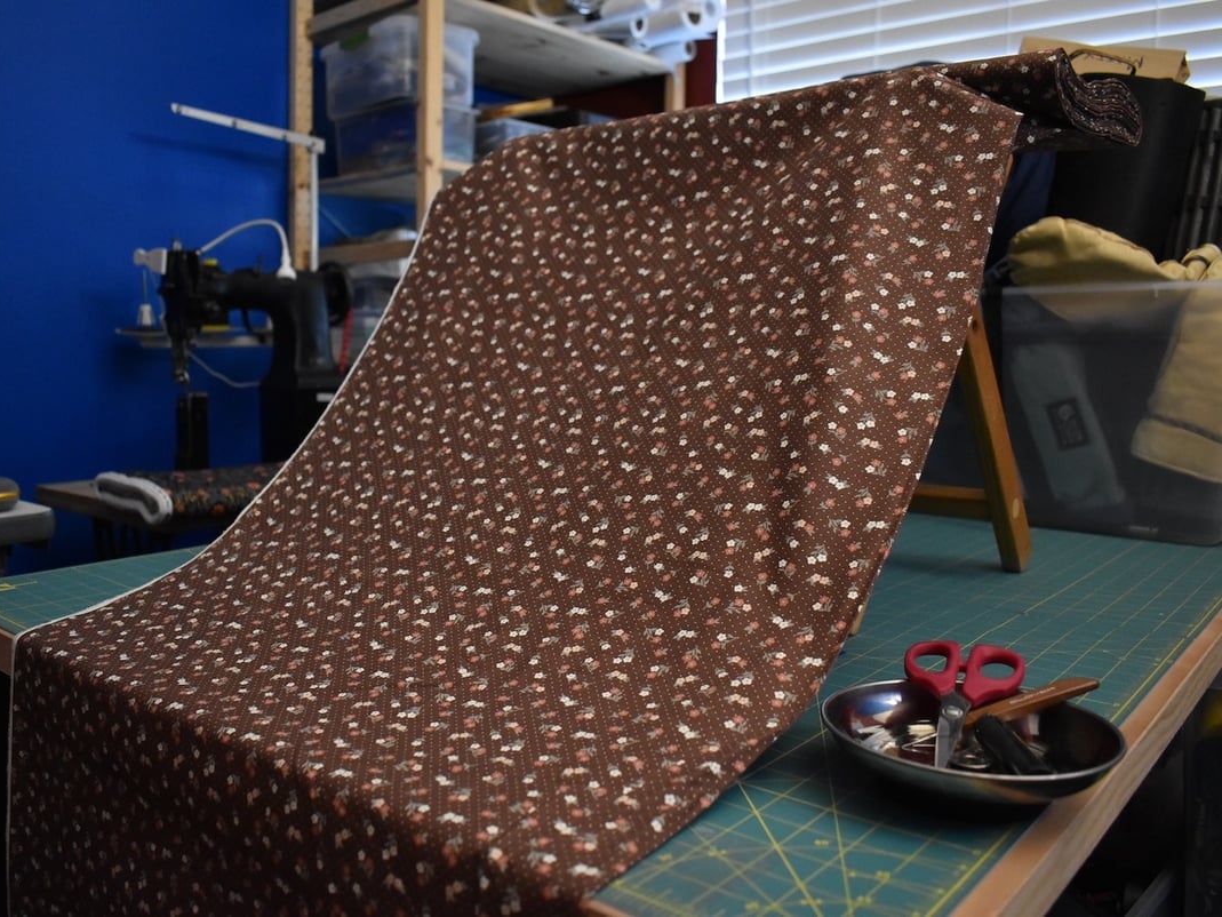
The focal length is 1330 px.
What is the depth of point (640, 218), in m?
1.185
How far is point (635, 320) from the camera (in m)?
1.111
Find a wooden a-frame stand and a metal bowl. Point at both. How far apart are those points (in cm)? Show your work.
Wooden a-frame stand: at (990, 464), depth ≈ 119.1 cm
Metal bowl: at (915, 758), depth ≈ 78.8 cm
Difference across the image ≈ 25.2 cm
Depth difference = 119.1 - 78.8 = 40.3 cm
Straight-line distance = √(difference across the image² + depth difference²) = √(25.2² + 40.3²) = 47.5 cm
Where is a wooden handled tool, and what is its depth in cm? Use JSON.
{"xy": [1032, 699], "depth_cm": 79.2}
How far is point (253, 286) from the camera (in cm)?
170.8
